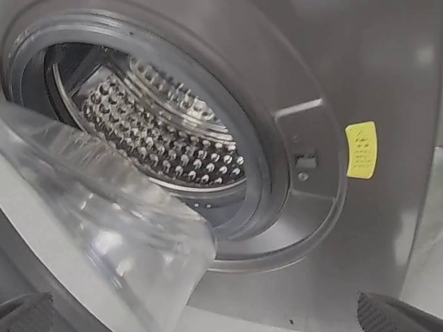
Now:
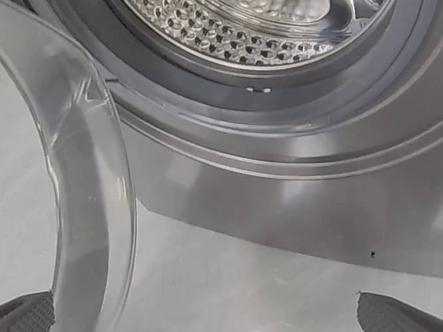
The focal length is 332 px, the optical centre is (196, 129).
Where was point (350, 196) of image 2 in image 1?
[258, 283]
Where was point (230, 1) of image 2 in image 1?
[180, 114]
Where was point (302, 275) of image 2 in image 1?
out of view
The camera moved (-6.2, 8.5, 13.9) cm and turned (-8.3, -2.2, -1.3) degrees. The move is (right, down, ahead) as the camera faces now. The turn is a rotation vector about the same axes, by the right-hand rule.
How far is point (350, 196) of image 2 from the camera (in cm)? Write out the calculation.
In image 1: (258, 283)
Lens distortion: too large to triangulate
Estimated depth ~ 33.0 cm
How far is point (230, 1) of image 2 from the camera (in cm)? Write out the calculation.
In image 1: (180, 114)
Lens distortion: too large to triangulate
Estimated depth ~ 53.5 cm
